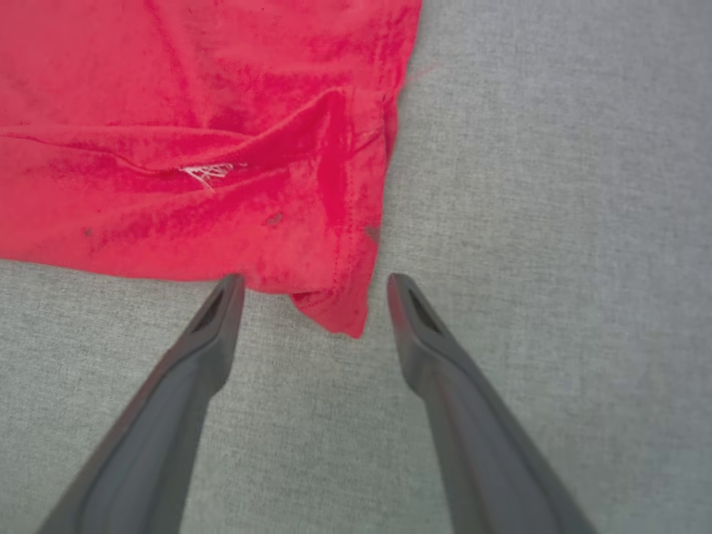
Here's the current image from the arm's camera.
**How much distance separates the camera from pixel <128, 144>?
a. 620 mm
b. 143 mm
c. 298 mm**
b.

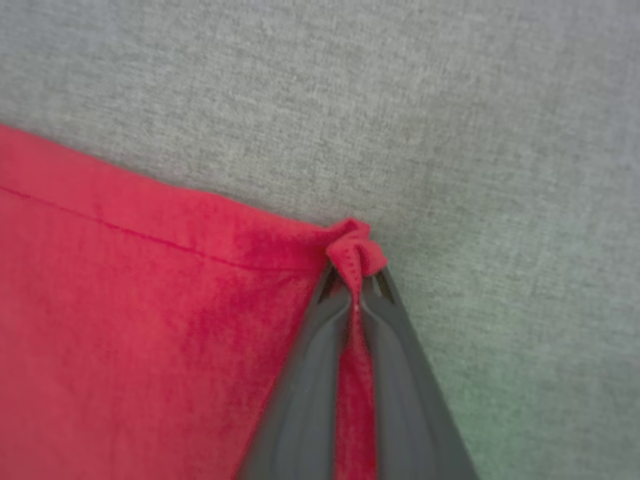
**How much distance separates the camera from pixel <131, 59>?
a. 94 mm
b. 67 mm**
a.

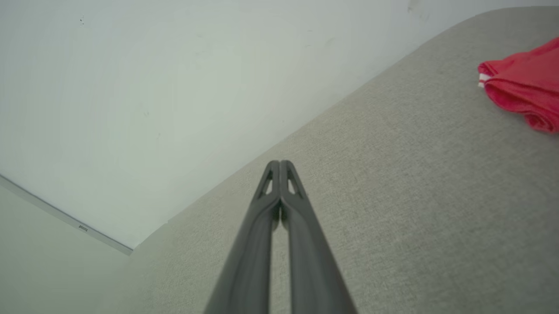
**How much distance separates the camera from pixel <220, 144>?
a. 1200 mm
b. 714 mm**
b.

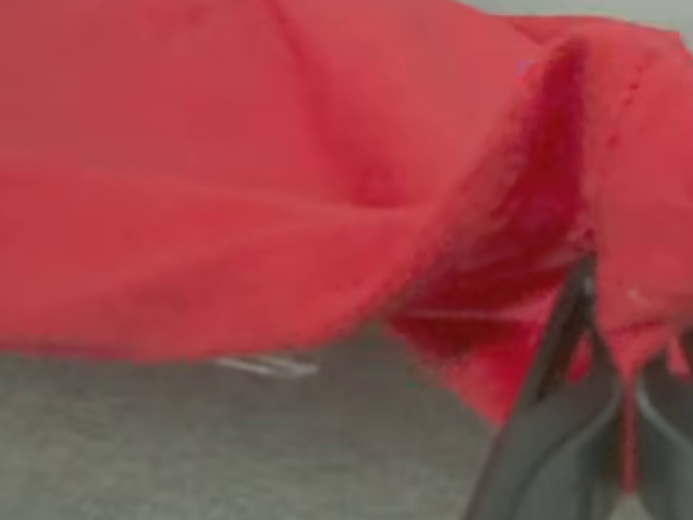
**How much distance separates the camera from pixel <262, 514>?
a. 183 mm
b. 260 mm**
a.

